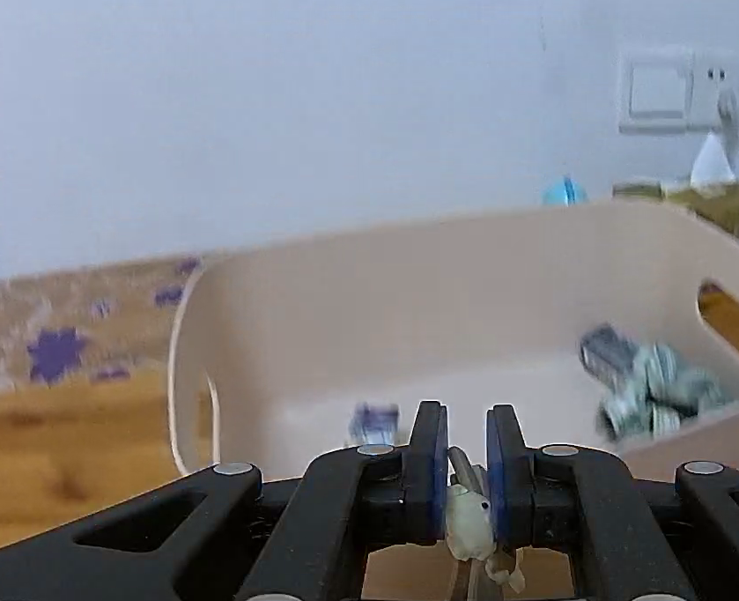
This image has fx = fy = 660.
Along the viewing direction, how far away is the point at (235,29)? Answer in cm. The point at (235,29) sits about 54.8 centimetres away.
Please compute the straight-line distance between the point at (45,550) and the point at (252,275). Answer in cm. roughly 29.9 centimetres
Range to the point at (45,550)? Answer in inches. The depth is 2.8 inches.
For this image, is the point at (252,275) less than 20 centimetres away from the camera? no
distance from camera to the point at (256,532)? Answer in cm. Its depth is about 9.4 centimetres.
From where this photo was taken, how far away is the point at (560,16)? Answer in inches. Depth: 22.7 inches.
